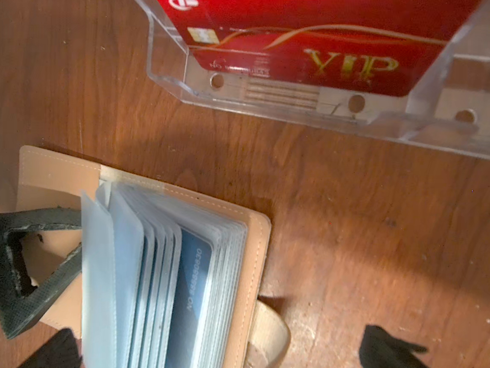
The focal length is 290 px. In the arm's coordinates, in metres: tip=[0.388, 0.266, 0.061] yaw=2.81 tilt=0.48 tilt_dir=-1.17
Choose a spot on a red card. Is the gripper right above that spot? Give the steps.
Red card: at (348, 34)
Spot straight below the gripper: (253, 287)
Gap right in the image ≈ 0.035 m
Gap up in the image ≈ 0.090 m
Image right, in the arm's axes = (cos(yaw), sin(yaw)) = (cos(2.81), sin(2.81)) = (-0.946, 0.326)
Image up, in the arm's axes = (-sin(yaw), cos(yaw)) = (-0.326, -0.946)
Move = gap right · image right + gap up · image up = 0.035 · (-0.946, 0.326) + 0.090 · (-0.326, -0.946) = (-0.062, -0.074) m
Goal = tip + move = (0.388, 0.266) + (-0.062, -0.074) = (0.326, 0.192) m
Length of the move = √((-0.062)² + (-0.074)²) = 0.097 m
Lined up (within 0.02 m)? 0.097 ≥ 0.02, so no
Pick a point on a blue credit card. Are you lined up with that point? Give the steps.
Blue credit card: at (194, 257)
Spot straight below the gripper: (253, 287)
Gap right in the image ≈ -0.020 m
Gap up in the image ≈ 0.018 m
Image right, in the arm's axes = (cos(yaw), sin(yaw)) = (cos(2.81), sin(2.81)) = (-0.946, 0.326)
Image up, in the arm's axes = (-sin(yaw), cos(yaw)) = (-0.326, -0.946)
Move = gap right · image right + gap up · image up = -0.020 · (-0.946, 0.326) + 0.018 · (-0.326, -0.946) = (0.013, -0.024) m
Goal = tip + move = (0.388, 0.266) + (0.013, -0.024) = (0.401, 0.242) m
Length of the move = √(0.013² + (-0.024)²) = 0.027 m
Lined up (within 0.02 m)? 0.027 ≥ 0.02, so no
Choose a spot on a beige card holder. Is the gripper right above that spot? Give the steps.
Beige card holder: at (54, 175)
Spot straight below the gripper: (253, 287)
Gap right in the image ≈ -0.128 m
Gap up in the image ≈ 0.044 m
Image right, in the arm's axes = (cos(yaw), sin(yaw)) = (cos(2.81), sin(2.81)) = (-0.946, 0.326)
Image up, in the arm's axes = (-sin(yaw), cos(yaw)) = (-0.326, -0.946)
Move = gap right · image right + gap up · image up = -0.128 · (-0.946, 0.326) + 0.044 · (-0.326, -0.946) = (0.107, -0.083) m
Goal = tip + move = (0.388, 0.266) + (0.107, -0.083) = (0.495, 0.183) m
Length of the move = √(0.107² + (-0.083)²) = 0.135 m
Lined up (within 0.02 m)? 0.135 ≥ 0.02, so no
